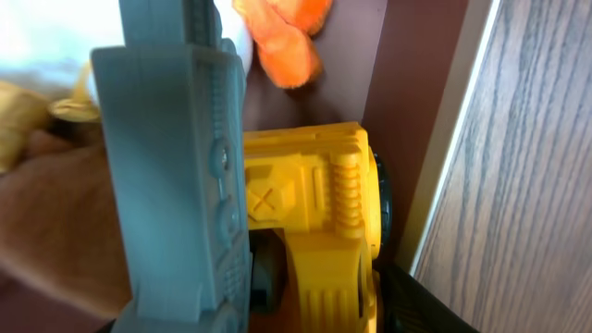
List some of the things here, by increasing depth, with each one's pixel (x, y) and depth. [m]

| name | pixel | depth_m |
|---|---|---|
| white plush toy | [45, 45] | 0.101 |
| brown plush toy | [60, 236] | 0.105 |

